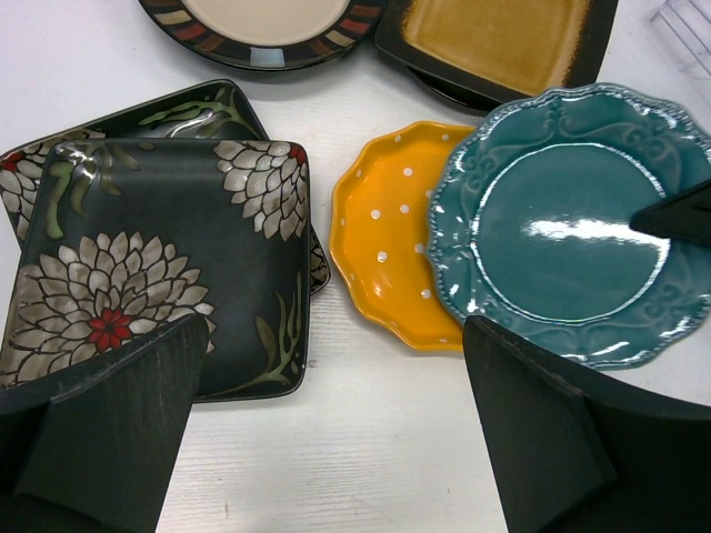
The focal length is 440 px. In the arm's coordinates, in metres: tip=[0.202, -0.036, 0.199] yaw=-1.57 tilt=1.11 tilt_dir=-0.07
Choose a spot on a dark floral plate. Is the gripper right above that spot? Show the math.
Dark floral plate: at (151, 232)
Where the gripper would land: (311, 344)
Gap right in the picture ≈ -0.117 m
Gap up in the picture ≈ 0.081 m
Picture right, in the arm's axes = (cos(yaw), sin(yaw)) = (cos(-1.57), sin(-1.57)) = (0.001, -1.000)
Picture up, in the arm's axes = (-sin(yaw), cos(yaw)) = (1.000, 0.001)
Move = gap right × picture right + gap up × picture up = -0.117 × (0.001, -1.000) + 0.081 × (1.000, 0.001) = (0.081, 0.117) m
Goal = tip + move = (0.202, -0.036) + (0.081, 0.117) = (0.283, 0.081) m
Length of the move = √(0.081² + 0.117²) = 0.142 m
Lined up (within 0.02 m)? 0.142 ≥ 0.02, so no
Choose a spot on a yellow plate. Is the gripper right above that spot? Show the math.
Yellow plate: at (381, 197)
Where the gripper would land: (311, 344)
Gap right in the picture ≈ 0.057 m
Gap up in the picture ≈ 0.125 m
Picture right, in the arm's axes = (cos(yaw), sin(yaw)) = (cos(-1.57), sin(-1.57)) = (0.001, -1.000)
Picture up, in the arm's axes = (-sin(yaw), cos(yaw)) = (1.000, 0.001)
Move = gap right × picture right + gap up × picture up = 0.057 × (0.001, -1.000) + 0.125 × (1.000, 0.001) = (0.125, -0.057) m
Goal = tip + move = (0.202, -0.036) + (0.125, -0.057) = (0.327, -0.093) m
Length of the move = √(0.125² + (-0.057)²) = 0.137 m
Lined up (within 0.02 m)? 0.137 ≥ 0.02, so no
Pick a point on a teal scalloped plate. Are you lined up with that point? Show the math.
Teal scalloped plate: at (534, 250)
Where the gripper would land: (311, 344)
Gap right in the picture ≈ 0.164 m
Gap up in the picture ≈ 0.073 m
Picture right, in the arm's axes = (cos(yaw), sin(yaw)) = (cos(-1.57), sin(-1.57)) = (0.001, -1.000)
Picture up, in the arm's axes = (-sin(yaw), cos(yaw)) = (1.000, 0.001)
Move = gap right × picture right + gap up × picture up = 0.164 × (0.001, -1.000) + 0.073 × (1.000, 0.001) = (0.073, -0.164) m
Goal = tip + move = (0.202, -0.036) + (0.073, -0.164) = (0.275, -0.200) m
Length of the move = √(0.073² + (-0.164)²) = 0.180 m
Lined up (within 0.02 m)? 0.180 ≥ 0.02, so no
